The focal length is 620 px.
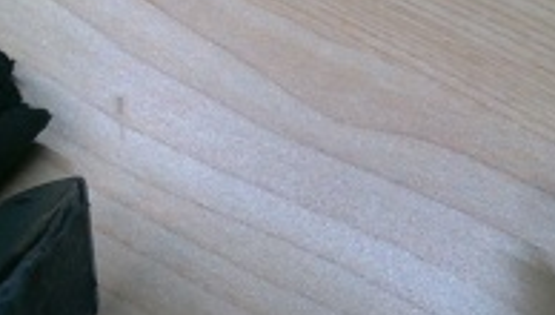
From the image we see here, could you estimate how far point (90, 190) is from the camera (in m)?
0.114

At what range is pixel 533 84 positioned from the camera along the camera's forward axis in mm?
125

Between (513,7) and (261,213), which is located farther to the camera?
(513,7)

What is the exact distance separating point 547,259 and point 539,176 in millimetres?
16

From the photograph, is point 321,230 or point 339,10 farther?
point 339,10

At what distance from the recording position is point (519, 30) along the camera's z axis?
132 millimetres

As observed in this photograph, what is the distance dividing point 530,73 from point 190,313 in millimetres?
82

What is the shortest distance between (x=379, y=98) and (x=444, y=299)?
41 millimetres

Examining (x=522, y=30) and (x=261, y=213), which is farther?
(x=522, y=30)

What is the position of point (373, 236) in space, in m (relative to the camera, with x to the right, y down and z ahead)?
(0.017, 0.014, 0.109)

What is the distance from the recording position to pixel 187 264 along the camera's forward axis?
10.7 centimetres

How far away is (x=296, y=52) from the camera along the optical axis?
12.9 cm

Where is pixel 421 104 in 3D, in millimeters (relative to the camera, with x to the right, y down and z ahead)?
(28, -10, 123)

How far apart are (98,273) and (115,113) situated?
0.033 m

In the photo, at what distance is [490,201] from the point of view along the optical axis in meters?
0.113

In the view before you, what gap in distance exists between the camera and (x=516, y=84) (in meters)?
0.125

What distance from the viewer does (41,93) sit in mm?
124

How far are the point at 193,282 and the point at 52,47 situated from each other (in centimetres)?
6.0

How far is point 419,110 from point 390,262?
32mm

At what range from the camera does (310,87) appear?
12.5 cm

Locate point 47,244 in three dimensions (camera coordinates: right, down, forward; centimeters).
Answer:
(-2.7, 1.0, 7.3)
